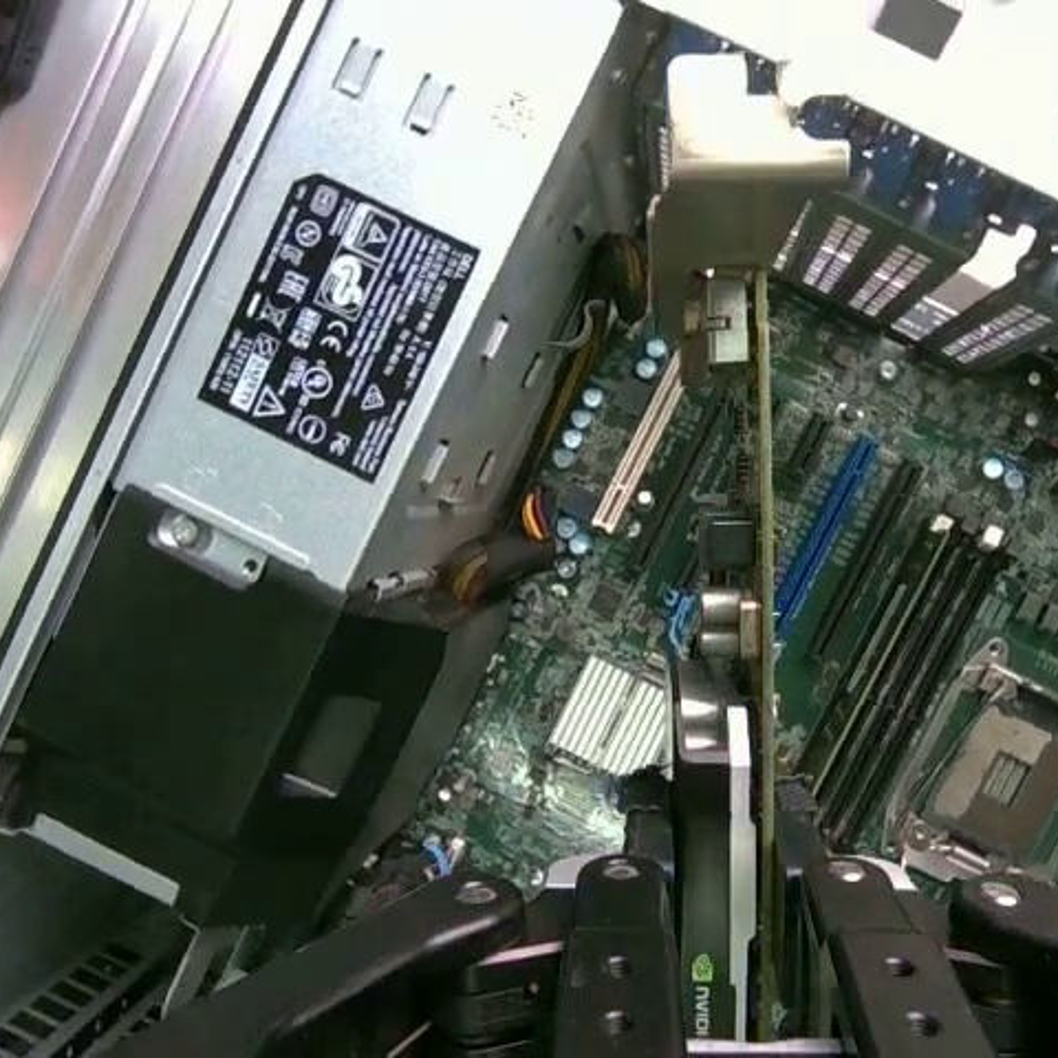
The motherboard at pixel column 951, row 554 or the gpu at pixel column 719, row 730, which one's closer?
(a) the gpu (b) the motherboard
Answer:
a
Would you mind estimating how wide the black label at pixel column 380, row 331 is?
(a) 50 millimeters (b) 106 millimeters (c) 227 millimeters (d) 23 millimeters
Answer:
a
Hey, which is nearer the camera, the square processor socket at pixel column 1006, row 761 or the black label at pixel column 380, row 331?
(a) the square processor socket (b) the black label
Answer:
b
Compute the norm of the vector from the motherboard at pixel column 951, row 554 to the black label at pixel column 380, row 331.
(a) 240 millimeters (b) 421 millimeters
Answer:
a
